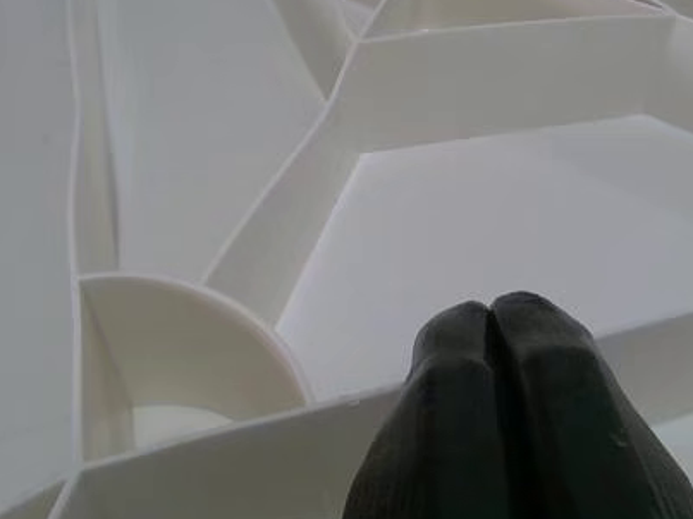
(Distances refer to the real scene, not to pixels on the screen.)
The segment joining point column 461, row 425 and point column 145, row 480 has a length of 55 millimetres.
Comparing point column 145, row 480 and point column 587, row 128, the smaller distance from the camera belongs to point column 145, row 480.
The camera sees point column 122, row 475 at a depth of 97 millimetres.
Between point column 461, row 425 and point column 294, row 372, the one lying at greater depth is point column 294, row 372.
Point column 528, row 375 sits 67 millimetres from the camera.
